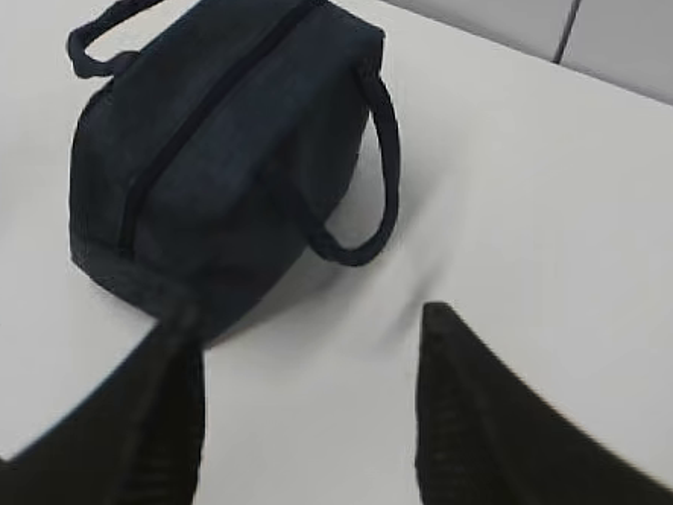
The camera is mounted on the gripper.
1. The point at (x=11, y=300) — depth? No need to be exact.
56 cm
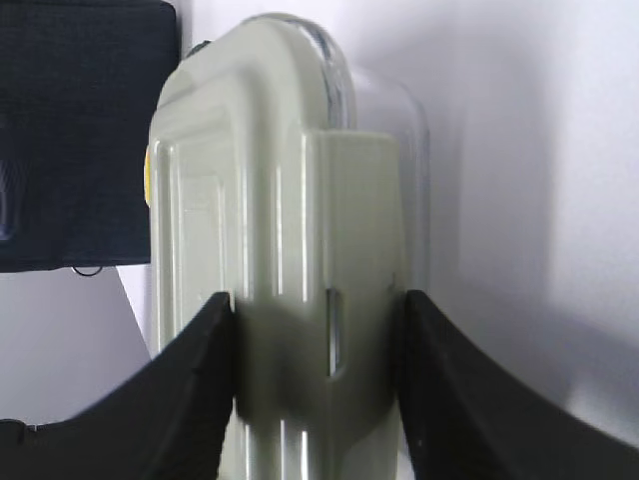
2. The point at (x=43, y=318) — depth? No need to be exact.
94 cm
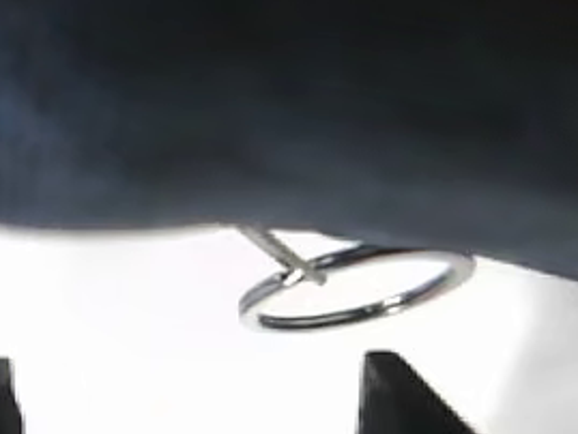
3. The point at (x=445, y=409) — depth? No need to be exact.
11 cm
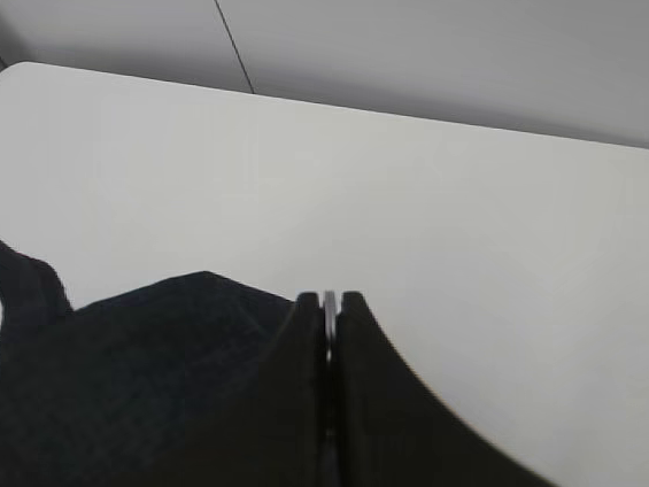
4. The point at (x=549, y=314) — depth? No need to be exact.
35 cm
